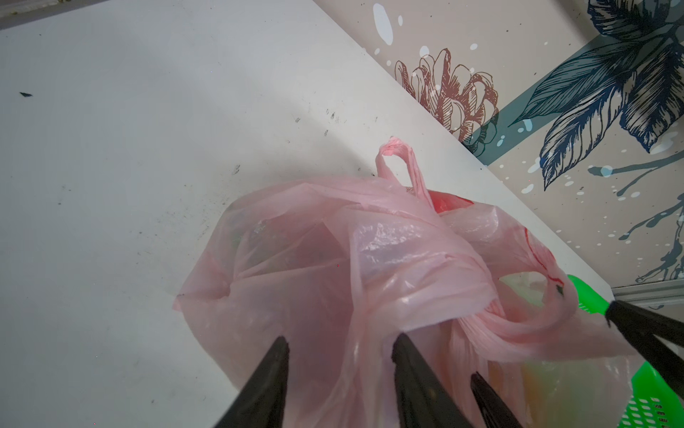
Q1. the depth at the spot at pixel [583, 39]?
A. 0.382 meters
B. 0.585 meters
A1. A. 0.382 meters

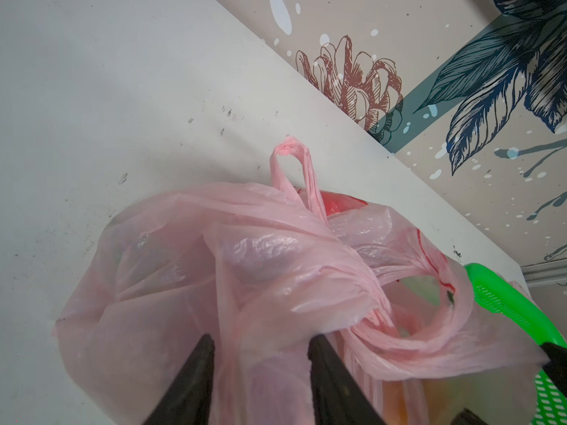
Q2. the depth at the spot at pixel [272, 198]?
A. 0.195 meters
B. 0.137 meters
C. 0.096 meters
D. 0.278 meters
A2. B. 0.137 meters

